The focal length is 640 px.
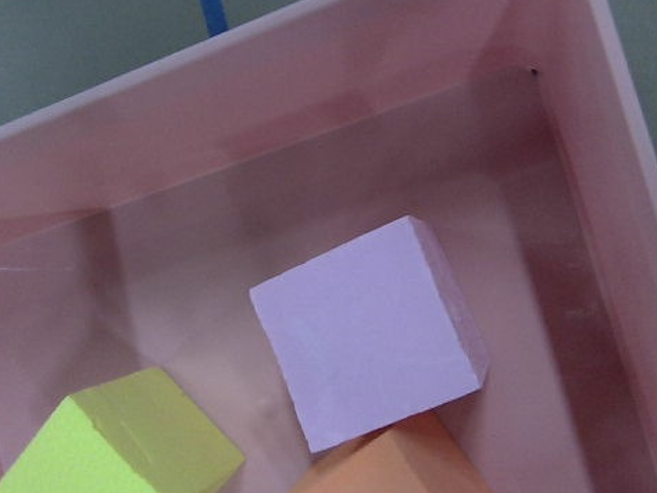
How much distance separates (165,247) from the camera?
1.002 ft

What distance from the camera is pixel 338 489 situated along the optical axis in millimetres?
215

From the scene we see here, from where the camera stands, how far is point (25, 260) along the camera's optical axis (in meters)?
0.328

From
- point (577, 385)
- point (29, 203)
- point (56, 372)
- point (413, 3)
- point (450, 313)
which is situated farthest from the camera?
point (56, 372)

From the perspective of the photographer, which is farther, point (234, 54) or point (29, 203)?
point (29, 203)

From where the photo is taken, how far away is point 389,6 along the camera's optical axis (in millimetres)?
189

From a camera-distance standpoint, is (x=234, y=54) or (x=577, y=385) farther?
(x=577, y=385)

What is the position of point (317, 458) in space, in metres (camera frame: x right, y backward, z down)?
(-0.005, -0.283, 0.094)

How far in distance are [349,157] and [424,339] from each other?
103 millimetres

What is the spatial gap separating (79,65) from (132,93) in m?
0.143

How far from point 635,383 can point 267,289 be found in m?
0.147

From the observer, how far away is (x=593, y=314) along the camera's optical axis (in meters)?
0.252

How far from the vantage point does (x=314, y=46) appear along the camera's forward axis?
202mm

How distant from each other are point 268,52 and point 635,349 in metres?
0.167

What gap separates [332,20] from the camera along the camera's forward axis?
18.9cm

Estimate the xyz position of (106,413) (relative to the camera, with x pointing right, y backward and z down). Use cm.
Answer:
(-8.6, -25.1, 6.5)

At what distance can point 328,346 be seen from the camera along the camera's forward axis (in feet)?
0.716

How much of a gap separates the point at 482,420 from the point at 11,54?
294 mm

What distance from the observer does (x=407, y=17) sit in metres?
0.199

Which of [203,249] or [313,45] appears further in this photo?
[203,249]

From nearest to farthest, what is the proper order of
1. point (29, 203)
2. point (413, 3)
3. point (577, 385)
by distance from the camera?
point (413, 3) < point (577, 385) < point (29, 203)

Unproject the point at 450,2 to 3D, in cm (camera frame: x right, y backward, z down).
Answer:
(3.8, -19.6, -7.5)

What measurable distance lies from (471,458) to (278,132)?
0.522ft
